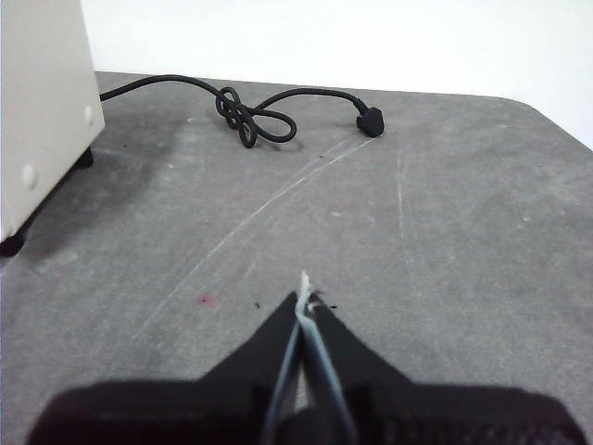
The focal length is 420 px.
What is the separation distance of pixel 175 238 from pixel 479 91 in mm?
603

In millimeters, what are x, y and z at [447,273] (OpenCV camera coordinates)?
(114, 41, 330)

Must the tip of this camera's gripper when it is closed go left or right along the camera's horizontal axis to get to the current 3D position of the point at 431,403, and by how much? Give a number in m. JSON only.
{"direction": "right", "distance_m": 0.017}

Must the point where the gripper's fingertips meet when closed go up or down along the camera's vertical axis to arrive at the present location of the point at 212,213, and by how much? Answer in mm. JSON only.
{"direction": "up", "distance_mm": 33}

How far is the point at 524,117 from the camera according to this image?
25.84 inches

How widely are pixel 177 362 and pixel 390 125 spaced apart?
17.78 inches

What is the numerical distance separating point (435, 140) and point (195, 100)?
0.345 meters

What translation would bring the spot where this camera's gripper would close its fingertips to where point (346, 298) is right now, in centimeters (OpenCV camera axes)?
(3.1, 2.9, 16.6)

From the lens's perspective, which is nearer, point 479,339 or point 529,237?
point 479,339

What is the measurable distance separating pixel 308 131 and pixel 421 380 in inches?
14.88

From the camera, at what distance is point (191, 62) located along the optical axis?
0.701 m

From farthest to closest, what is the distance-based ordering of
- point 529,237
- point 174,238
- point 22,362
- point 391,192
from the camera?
point 391,192
point 529,237
point 174,238
point 22,362

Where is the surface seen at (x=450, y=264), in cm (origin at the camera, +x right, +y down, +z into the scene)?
(11.9, 3.5, 33.8)

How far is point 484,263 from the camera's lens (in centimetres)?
34.2

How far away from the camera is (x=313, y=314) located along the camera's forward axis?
0.109m

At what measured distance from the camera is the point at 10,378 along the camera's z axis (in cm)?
22.8

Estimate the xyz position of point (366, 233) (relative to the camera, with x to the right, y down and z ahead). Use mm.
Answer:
(55, 10, 367)

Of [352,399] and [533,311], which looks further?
[533,311]

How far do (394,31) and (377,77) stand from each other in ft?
0.242

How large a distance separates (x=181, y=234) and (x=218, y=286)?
0.071 m

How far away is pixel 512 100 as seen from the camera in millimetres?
729

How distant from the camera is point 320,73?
0.708 metres

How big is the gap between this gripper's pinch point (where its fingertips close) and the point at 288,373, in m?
0.041

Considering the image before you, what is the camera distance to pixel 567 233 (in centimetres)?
39.0

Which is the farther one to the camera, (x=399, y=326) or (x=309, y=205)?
(x=309, y=205)

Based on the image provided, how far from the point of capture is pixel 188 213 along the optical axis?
37.3cm

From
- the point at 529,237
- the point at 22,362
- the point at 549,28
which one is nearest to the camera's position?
the point at 22,362
